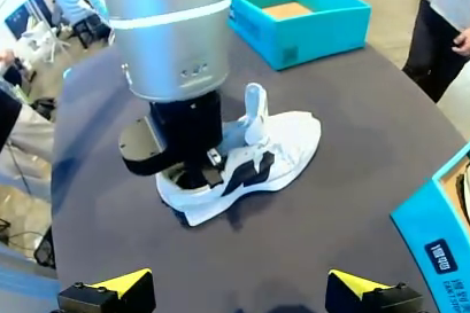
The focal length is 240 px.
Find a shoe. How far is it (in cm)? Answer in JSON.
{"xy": [267, 150], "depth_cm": 35.5}
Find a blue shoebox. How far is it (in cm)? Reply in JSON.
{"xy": [333, 25], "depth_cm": 45.7}
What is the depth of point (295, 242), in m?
0.367
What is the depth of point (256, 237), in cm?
37.8
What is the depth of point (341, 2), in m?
0.506
